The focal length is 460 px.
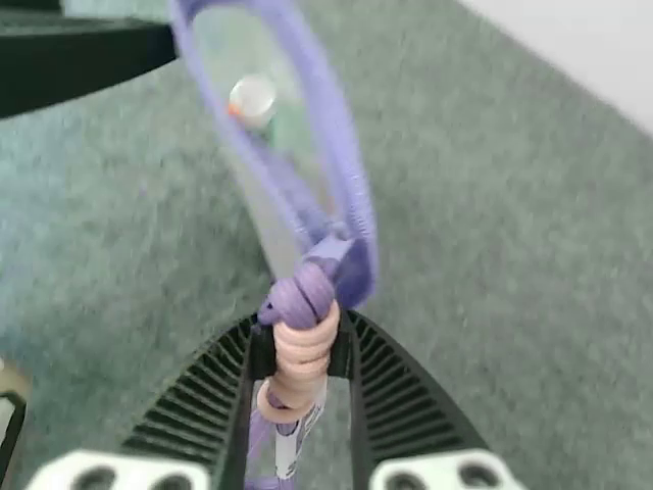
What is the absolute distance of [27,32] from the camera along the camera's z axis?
174 millimetres

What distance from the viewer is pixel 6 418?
27.8 centimetres

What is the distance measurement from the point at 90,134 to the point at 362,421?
1.147 ft

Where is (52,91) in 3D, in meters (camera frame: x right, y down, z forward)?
(-0.120, -0.065, 0.195)

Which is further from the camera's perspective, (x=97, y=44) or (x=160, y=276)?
(x=160, y=276)

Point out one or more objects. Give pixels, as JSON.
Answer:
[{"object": "pouch", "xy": [329, 138]}, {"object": "pull cord", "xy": [298, 352]}]

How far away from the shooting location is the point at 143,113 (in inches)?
14.47

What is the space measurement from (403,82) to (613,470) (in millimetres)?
349

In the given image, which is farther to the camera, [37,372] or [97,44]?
[37,372]

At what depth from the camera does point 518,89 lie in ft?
1.44

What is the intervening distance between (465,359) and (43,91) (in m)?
0.30

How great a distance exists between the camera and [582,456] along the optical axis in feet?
1.06

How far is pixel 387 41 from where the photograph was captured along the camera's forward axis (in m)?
0.44

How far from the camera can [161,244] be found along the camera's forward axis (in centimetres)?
33.2

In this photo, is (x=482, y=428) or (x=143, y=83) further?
(x=143, y=83)

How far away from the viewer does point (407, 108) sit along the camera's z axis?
0.41m

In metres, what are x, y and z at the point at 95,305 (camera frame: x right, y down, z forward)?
(-0.162, 0.040, 0.311)

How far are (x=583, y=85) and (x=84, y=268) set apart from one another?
470 mm
